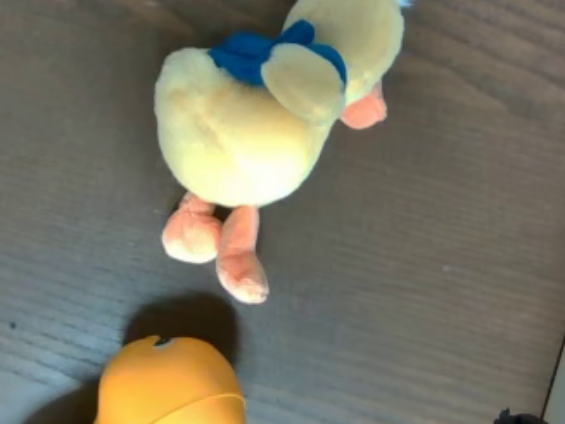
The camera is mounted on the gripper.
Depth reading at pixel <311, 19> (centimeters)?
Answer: 22.4 centimeters.
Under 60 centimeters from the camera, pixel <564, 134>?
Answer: Yes.
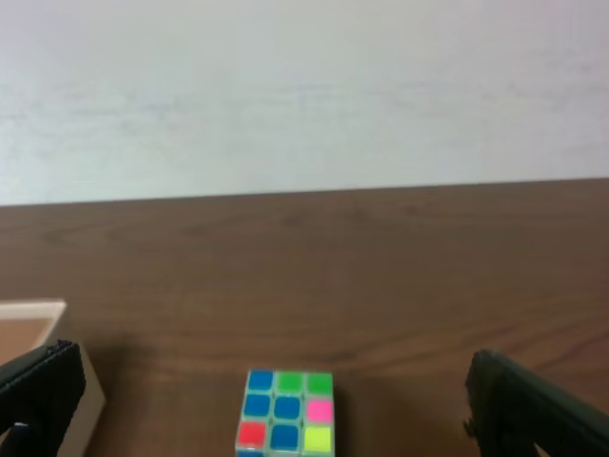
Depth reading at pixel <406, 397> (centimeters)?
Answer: 32.2 centimeters.
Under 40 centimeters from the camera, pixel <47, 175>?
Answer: No.
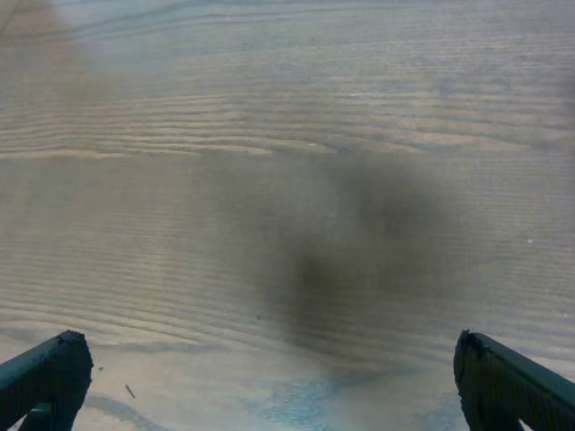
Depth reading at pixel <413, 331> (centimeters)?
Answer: 28.4 centimeters.
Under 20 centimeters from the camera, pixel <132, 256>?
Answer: No.
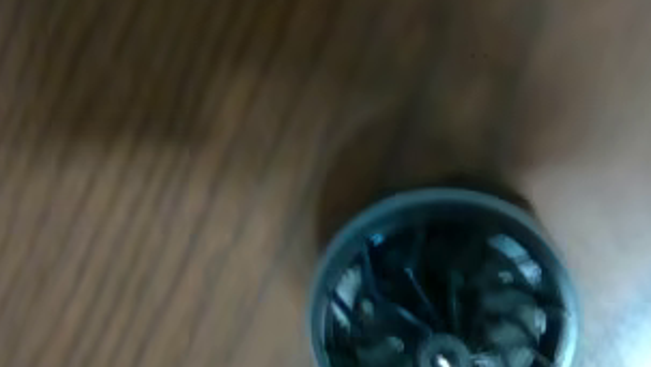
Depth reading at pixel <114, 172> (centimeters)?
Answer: 15.9 centimeters.
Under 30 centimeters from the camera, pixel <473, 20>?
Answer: Yes.
